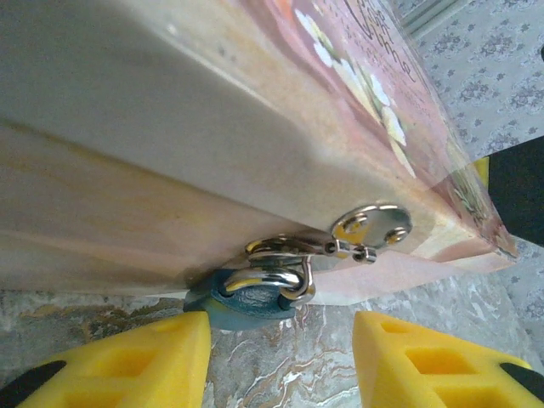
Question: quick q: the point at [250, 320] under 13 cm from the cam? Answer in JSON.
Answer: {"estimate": true}

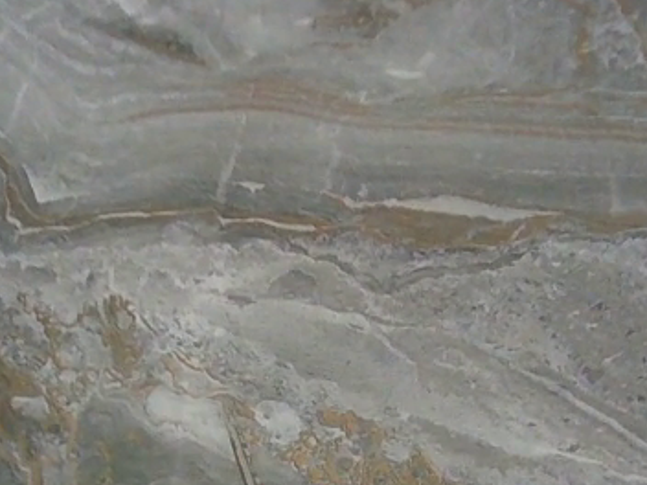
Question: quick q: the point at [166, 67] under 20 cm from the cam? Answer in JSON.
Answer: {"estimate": false}

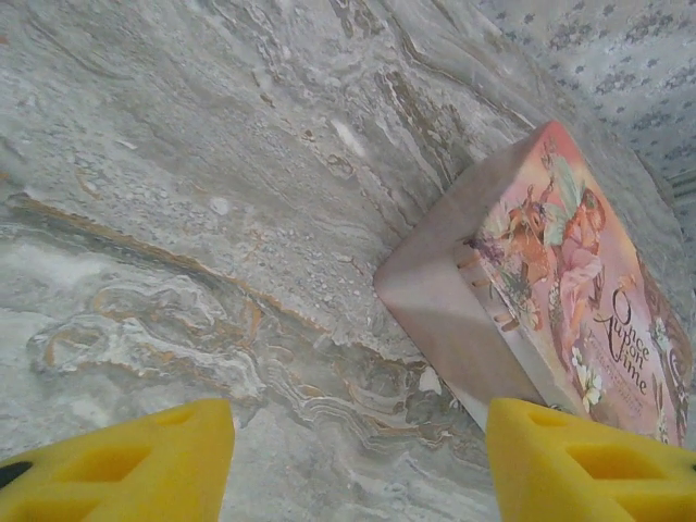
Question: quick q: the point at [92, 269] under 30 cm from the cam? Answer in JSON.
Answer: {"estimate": true}

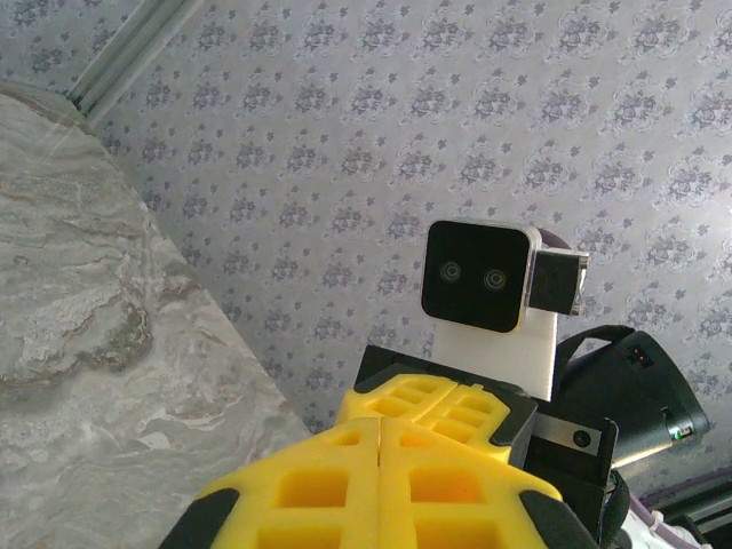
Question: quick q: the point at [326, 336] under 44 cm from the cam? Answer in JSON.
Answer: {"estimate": false}

